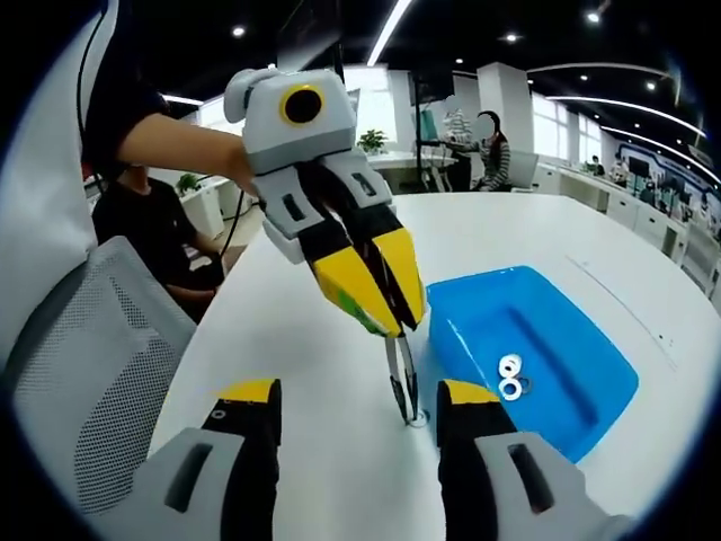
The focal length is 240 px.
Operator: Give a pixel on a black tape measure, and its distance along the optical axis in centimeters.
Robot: Not visible
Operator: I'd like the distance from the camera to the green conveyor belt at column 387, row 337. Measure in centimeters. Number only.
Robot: Not in frame
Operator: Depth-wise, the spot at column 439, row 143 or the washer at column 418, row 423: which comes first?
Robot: washer at column 418, row 423
